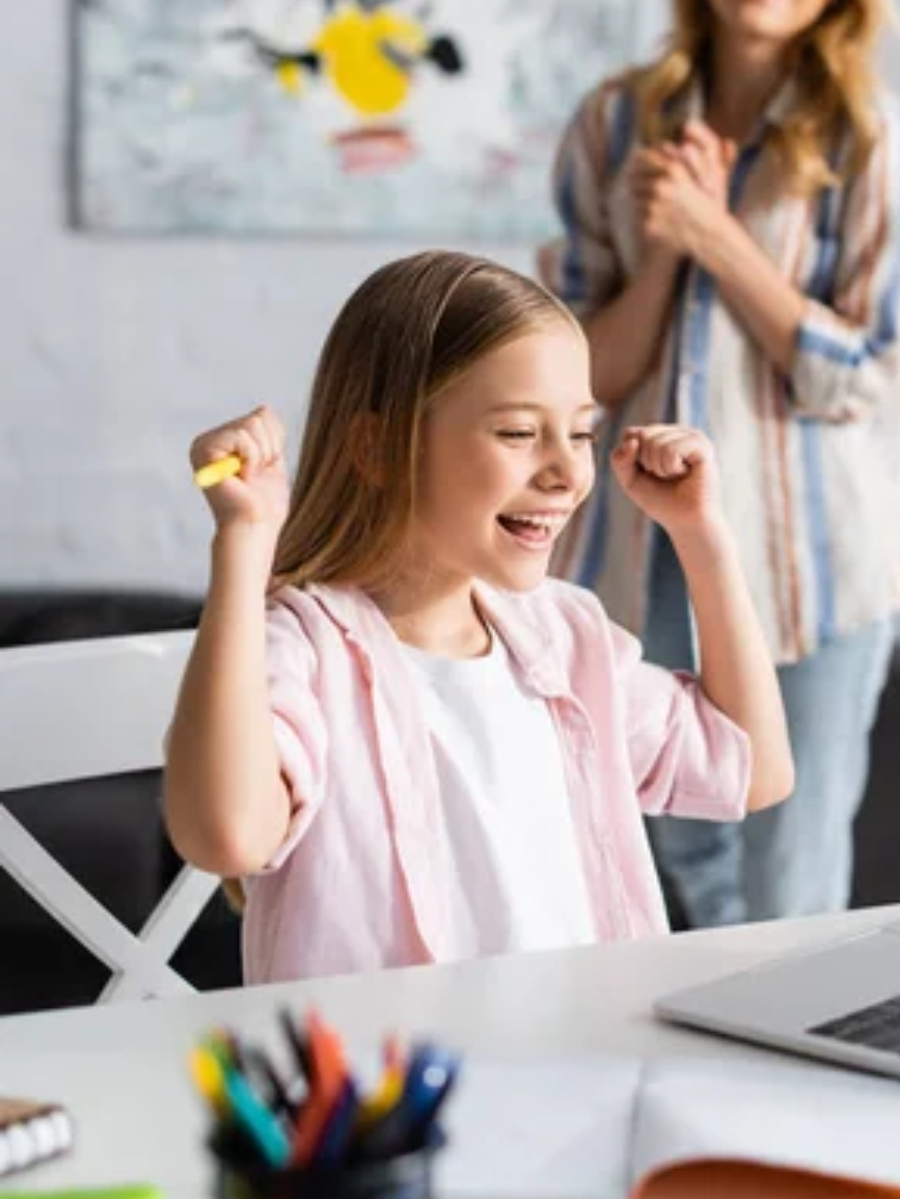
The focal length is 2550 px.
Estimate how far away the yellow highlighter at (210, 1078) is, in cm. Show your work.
Endpoints: (203, 1043), (214, 1113)
Real size ≈ 2.1 cm
Size in pixels = √((214 − 203)² + (1113 − 1043)²) = 71 px
Distance from the camera = focal length × real size / size in pixels = 2550 × 2.1 / 71 = 75.4 cm
